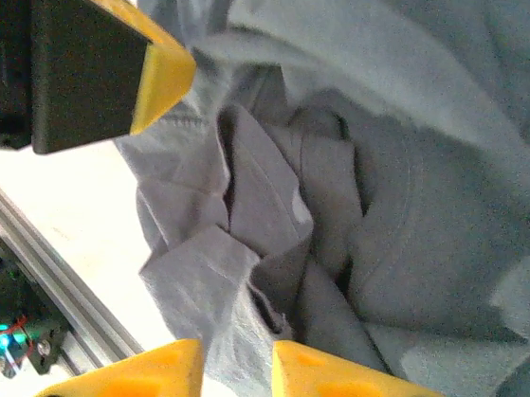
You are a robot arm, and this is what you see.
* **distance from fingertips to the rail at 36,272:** 15.3 in.
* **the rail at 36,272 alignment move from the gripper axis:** Left 8.8 in and down 6.4 in.
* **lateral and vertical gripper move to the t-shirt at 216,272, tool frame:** Left 0.4 in and down 1.3 in.
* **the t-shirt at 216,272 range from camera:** 7.4 in.
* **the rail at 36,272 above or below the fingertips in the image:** Above.
